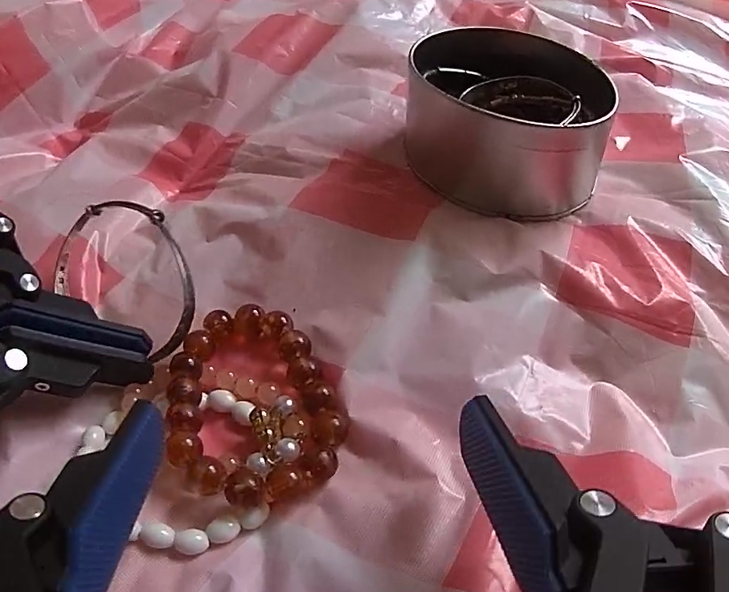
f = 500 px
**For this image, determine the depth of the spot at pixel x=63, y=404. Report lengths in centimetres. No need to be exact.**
around 15 centimetres

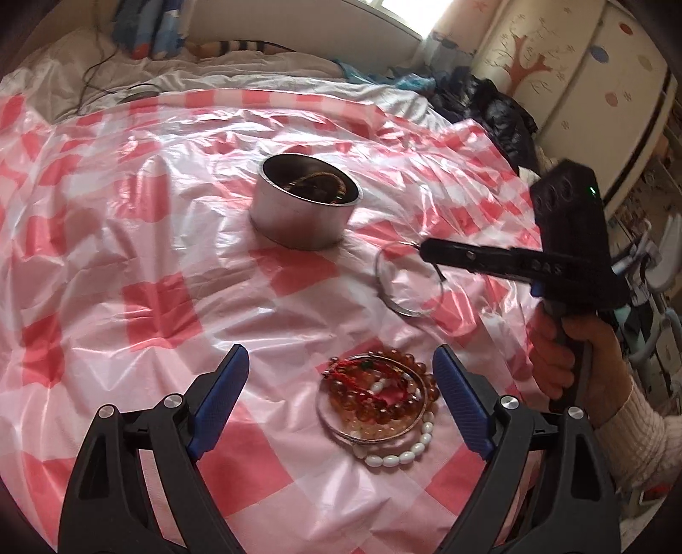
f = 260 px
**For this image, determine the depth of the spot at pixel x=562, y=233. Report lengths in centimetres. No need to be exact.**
around 15 centimetres

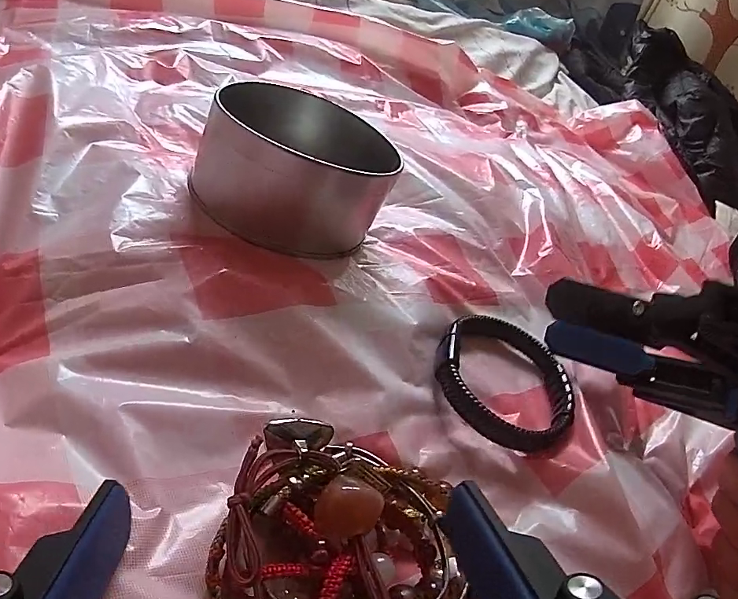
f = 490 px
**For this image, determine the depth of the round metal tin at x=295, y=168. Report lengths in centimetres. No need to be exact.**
around 20 centimetres

